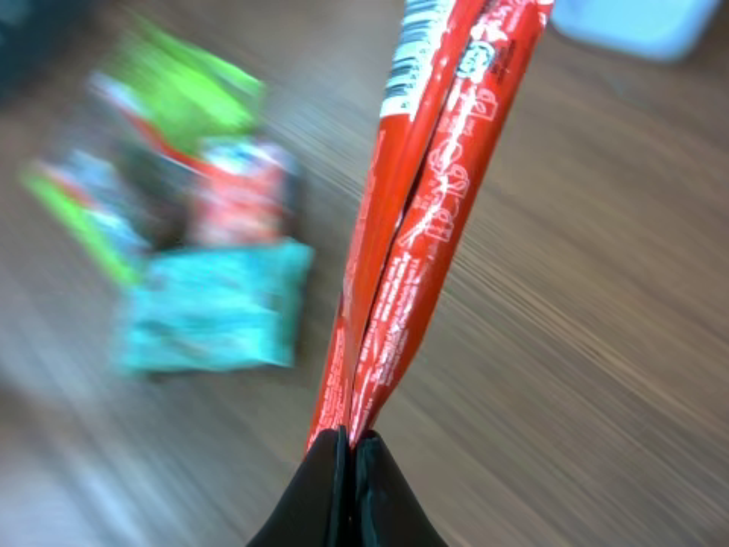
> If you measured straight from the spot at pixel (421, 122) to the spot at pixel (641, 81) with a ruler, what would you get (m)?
Roughly 0.303 meters.
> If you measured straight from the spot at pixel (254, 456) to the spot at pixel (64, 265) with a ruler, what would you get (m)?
Roughly 0.211 meters.
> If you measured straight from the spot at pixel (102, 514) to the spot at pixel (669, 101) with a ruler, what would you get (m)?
Roughly 0.441 meters.
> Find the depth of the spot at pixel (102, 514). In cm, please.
Roughly 30.2 centimeters.
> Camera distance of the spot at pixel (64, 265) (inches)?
Roughly 14.4 inches.
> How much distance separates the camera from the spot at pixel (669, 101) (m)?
Roughly 0.313 meters.
